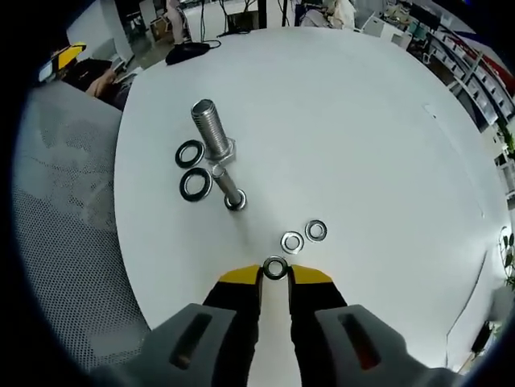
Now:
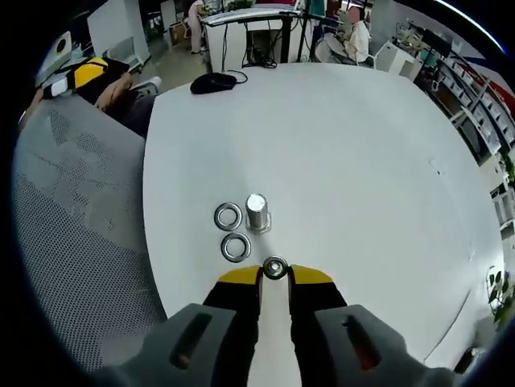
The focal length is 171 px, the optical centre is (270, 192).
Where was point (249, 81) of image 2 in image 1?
[222, 46]
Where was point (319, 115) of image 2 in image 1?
[295, 62]
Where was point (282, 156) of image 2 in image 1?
[253, 95]
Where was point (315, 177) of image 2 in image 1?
[290, 110]
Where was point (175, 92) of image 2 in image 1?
[152, 68]
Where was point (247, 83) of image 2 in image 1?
[221, 47]
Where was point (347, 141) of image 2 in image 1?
[327, 81]
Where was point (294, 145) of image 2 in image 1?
[266, 86]
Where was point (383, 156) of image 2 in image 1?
[371, 95]
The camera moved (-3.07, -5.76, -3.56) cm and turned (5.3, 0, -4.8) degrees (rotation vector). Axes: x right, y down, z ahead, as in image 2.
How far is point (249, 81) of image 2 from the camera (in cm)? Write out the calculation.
Match in image 1: (222, 46)
Lens distortion: too large to triangulate
Depth by eye ≈ 34.6 cm
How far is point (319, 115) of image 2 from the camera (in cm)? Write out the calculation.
Match in image 1: (295, 62)
Lens distortion: too large to triangulate
Depth by eye ≈ 29.4 cm
